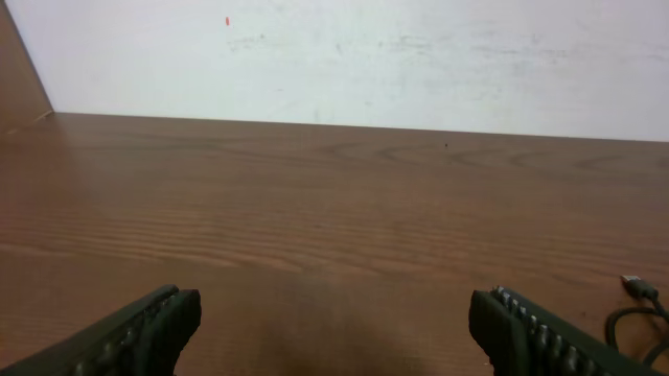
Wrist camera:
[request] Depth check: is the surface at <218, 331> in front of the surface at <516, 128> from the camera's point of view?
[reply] yes
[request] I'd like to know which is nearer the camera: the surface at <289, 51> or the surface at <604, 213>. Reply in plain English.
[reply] The surface at <604, 213> is nearer the lens.
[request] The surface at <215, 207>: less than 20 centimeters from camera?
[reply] no
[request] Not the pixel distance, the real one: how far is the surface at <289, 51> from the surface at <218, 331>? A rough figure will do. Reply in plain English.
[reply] The distance is about 44 centimeters.
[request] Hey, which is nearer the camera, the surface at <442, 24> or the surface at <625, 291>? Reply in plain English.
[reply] The surface at <625, 291> is the nearer one.
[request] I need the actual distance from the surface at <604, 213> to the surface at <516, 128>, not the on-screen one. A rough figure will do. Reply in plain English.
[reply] Around 23 centimeters, point to point.
